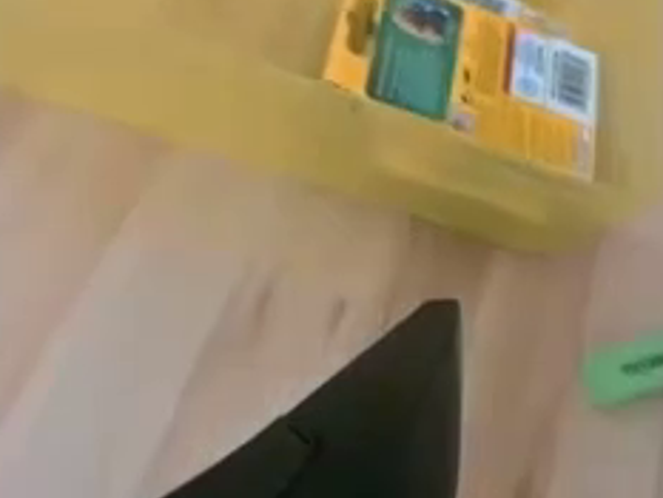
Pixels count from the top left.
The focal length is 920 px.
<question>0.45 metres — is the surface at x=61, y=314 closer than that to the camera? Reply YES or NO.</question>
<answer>YES</answer>
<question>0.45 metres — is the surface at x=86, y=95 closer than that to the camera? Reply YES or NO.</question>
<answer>YES</answer>
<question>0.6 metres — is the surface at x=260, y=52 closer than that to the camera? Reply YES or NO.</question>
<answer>YES</answer>
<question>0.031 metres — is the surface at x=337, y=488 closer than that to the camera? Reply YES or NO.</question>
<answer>NO</answer>
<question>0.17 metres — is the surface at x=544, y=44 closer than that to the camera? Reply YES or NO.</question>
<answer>NO</answer>
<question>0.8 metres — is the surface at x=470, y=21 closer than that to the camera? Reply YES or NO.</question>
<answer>YES</answer>
